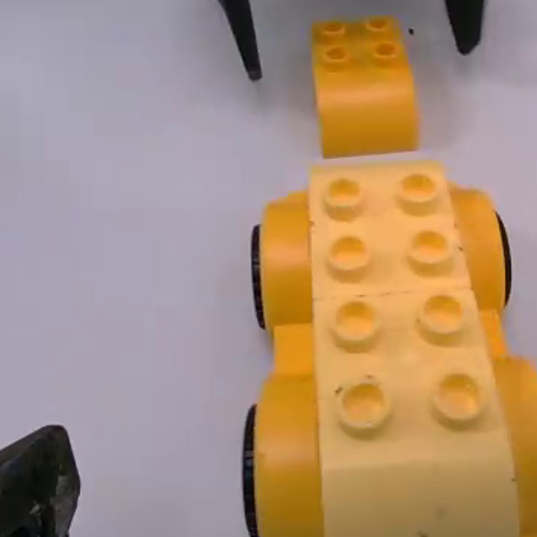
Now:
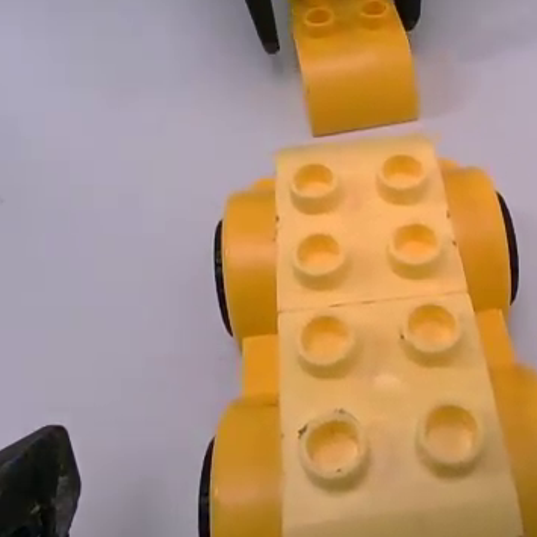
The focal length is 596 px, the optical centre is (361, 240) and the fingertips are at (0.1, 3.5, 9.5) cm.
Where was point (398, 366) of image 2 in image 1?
[415, 344]
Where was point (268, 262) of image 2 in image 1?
[302, 259]
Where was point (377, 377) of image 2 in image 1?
[398, 352]
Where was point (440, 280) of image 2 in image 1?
[449, 277]
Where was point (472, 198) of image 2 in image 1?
[474, 215]
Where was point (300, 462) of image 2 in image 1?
[335, 416]
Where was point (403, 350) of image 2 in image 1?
[418, 331]
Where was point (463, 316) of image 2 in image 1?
[468, 307]
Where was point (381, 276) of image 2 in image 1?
[401, 272]
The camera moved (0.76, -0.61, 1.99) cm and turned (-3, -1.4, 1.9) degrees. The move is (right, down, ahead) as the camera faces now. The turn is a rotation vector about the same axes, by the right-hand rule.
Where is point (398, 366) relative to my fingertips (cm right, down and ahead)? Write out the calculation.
Same point in image 1: (415, 344)
Lens distortion: small
With the camera's turn undone = (415, 344) rotated by (3, 1.4, -1.9) degrees = (432, 310)
Disparity in y = 310 - 366 = -56 px
Pixels from centre = 310 - 240 = 70 px
Depth = (focal length * move down - pixels from centre * move ahead) / disparity = (596 * (-0.61) - 70 * 1.99) / (-56) = (-363.56 - 139.3) / (-56) = -502.86 / (-56) = 9.0 cm
Right of the camera = (x - centre x) * depth / focal length = (398 - 361) * 9.0 / 596 = 0.6 cm
Down from the camera = (y - centre y) * depth / focal length = (366 - 240) * 9.0 / 596 = 1.9 cm
From the fingertips = (right, down, depth) - fingertips = (0.6, 1.9, 9.0) - (0.1, 3.5, 9.5) = (0.5, -1.6, -0.5) cm
Between the fingers? maybe
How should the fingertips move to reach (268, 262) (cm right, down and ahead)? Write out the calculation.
Same point in image 1: (302, 259)
Lens distortion: small
With the camera's turn undone = (302, 259) rotated by (3, 1.4, -1.9) degrees = (317, 229)
Disparity in x = 317 - 268 = 49 px
Pixels from centre = 317 - 361 = -44 px
Depth = (focal length * move right - pixels from centre * move ahead) / disparity = (596 * 0.76 - (-44) * 1.99) / 49 = (452.96 - (-87.56)) / 49 = 540.52 / 49 = 11.0 cm
Right of the camera = (x - centre x) * depth / focal length = (268 - 361) * 11.0 / 596 = -1.7 cm
Down from the camera = (y - centre y) * depth / focal length = (262 - 240) * 11.0 / 596 = 0.4 cm
From the fingertips = (right, down, depth) - fingertips = (-1.7, 0.4, 11.0) - (0.1, 3.5, 9.5) = (-1.8, -3.1, 1.5) cm
Between the fingers? no
